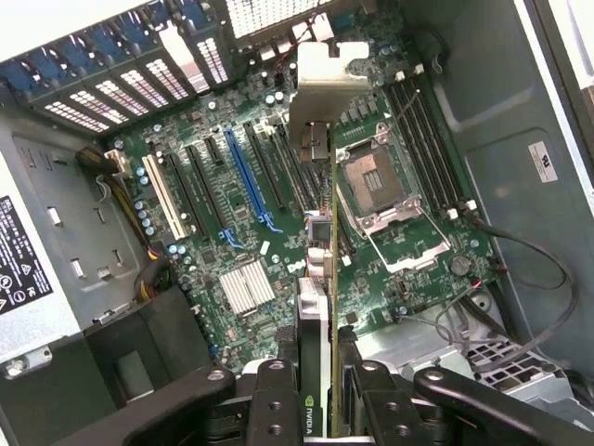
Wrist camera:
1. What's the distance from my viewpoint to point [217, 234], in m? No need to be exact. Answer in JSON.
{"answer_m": 0.37}
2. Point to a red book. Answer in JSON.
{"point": null}
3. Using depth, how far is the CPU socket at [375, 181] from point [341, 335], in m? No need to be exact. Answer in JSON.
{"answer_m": 0.25}
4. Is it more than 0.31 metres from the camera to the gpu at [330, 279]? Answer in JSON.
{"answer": false}
